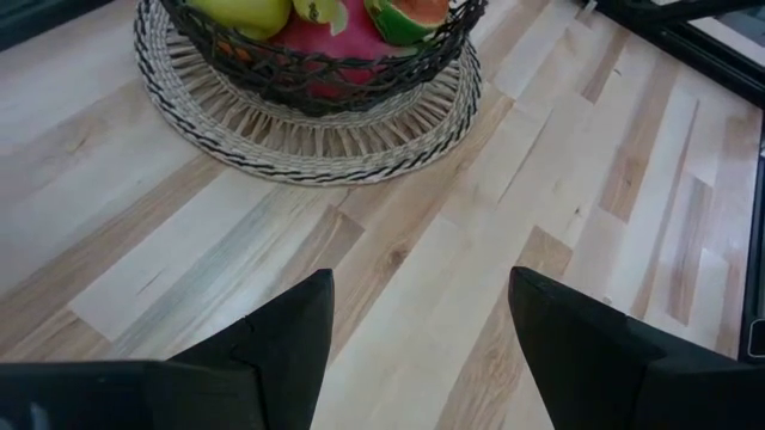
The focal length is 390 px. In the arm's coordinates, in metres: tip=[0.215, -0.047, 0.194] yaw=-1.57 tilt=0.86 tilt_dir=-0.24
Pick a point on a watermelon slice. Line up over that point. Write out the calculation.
Watermelon slice: pixel (408, 18)
Where the gripper would land: (328, 371)
Error right in the picture ≈ 0.033 m
Error up in the picture ≈ 0.256 m
Picture right, in the arm's axes = (cos(yaw), sin(yaw)) = (cos(-1.57), sin(-1.57)) = (0.001, -1.000)
Picture up, in the arm's axes = (-sin(yaw), cos(yaw)) = (1.000, 0.001)
Move = error right · picture right + error up · picture up = 0.033 · (0.001, -1.000) + 0.256 · (1.000, 0.001) = (0.256, -0.033) m
Target = tip + move = (0.215, -0.047) + (0.256, -0.033) = (0.471, -0.080) m
Distance to move = √(0.256² + (-0.033)²) = 0.258 m
Already lined up (within 0.02 m)? 0.258 ≥ 0.02, so no
